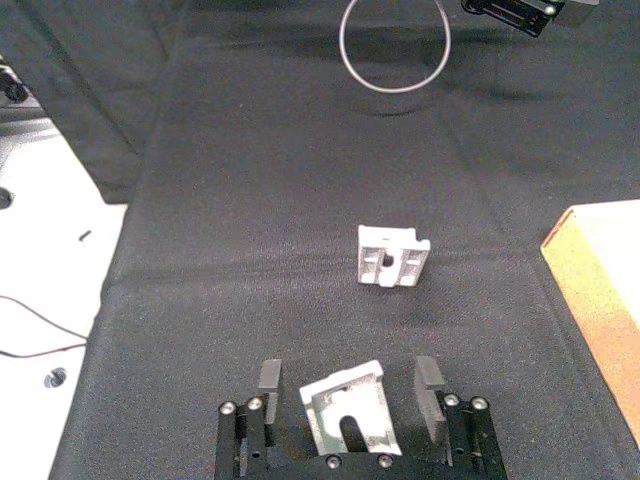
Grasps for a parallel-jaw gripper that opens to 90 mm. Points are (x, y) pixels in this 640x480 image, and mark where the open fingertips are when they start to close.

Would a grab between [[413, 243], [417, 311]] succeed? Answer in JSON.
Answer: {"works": true}

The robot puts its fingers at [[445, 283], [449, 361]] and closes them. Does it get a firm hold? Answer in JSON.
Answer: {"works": false, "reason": "misses"}

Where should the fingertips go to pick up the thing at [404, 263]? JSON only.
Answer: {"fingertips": [[337, 256], [437, 288]]}

